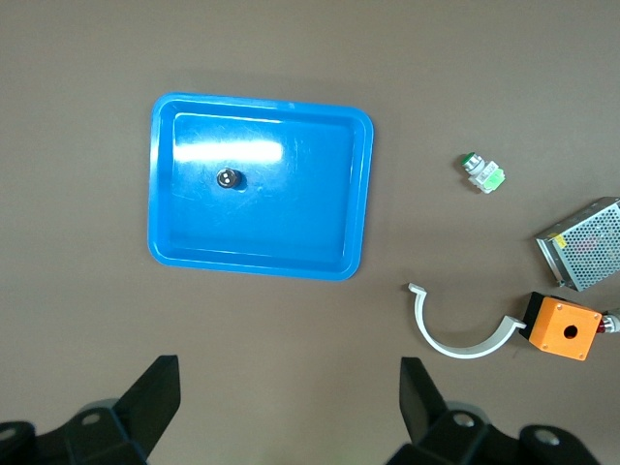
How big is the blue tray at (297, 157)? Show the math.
Real size ≈ 32.8 cm
Edges: (151, 177), (366, 195)
Size in pixels = √((366 - 151)² + (195 - 177)²) = 216 px
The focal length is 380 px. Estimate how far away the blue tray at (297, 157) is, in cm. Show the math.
Distance = focal length × real size / size in pixels = 380 × 32.8 / 216 = 57.7 cm
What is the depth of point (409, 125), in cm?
58.0
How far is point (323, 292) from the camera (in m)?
0.62
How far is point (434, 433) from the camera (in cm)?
10.0
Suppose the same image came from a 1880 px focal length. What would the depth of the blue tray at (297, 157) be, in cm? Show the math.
Distance = focal length × real size / size in pixels = 1880 × 32.8 / 216 = 285.5 cm
